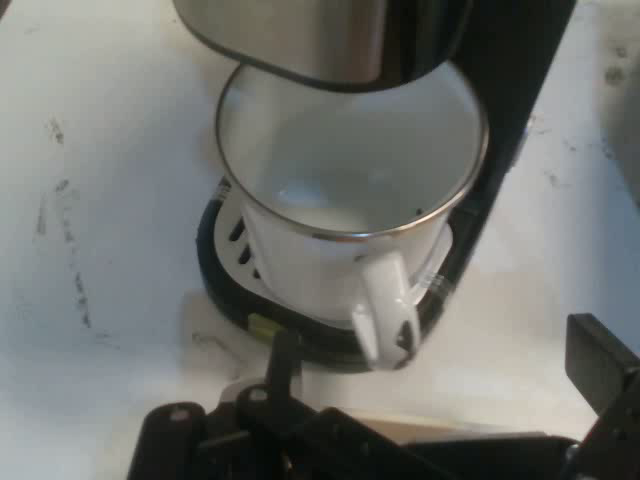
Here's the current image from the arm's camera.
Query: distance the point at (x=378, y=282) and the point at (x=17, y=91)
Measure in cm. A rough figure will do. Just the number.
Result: 25
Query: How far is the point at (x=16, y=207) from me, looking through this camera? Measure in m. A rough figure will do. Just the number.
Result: 0.29
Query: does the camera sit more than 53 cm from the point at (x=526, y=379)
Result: No
